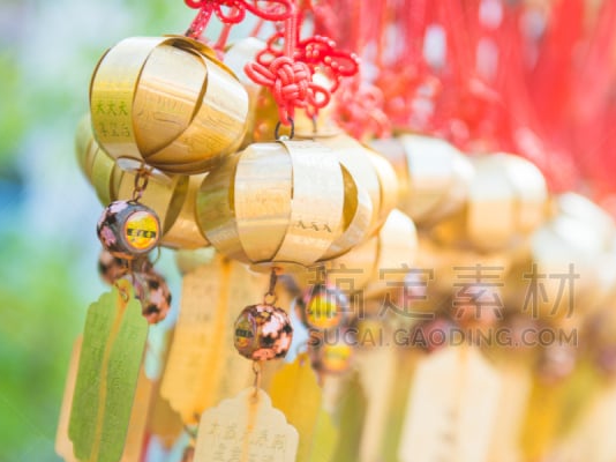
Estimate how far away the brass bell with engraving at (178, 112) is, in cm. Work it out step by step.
Edges: (89, 106), (249, 106)
Physical size ≈ 5.2 cm
Size in the image = 249 - 89 = 160 px
Focal length ≈ 3800 px
Distance = focal length · physical size / size in the image = 3800 · 5.2 / 160 = 123.5 cm
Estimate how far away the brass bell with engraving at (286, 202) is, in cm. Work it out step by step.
Edges: (195, 204), (374, 204)
Physical size ≈ 5.8 cm
Size in the image = 374 - 195 = 179 px
Distance = focal length · physical size / size in the image = 3800 · 5.8 / 179 = 123.1 cm
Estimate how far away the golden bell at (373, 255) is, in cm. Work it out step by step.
Edges: (332, 282), (412, 220)
Physical size ≈ 3.5 cm
Size in the image = √((412 - 332)² + (282 - 220)²) = 101 px
Distance = focal length · physical size / size in the image = 3800 · 3.5 / 101 = 131.7 cm
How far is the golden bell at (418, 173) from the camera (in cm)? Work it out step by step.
Edges: (401, 135), (441, 221)
Physical size ≈ 3.3 cm
Size in the image = √((441 - 401)² + (221 - 135)²) = 95 px
Distance = focal length · physical size / size in the image = 3800 · 3.3 / 95 = 132.0 cm
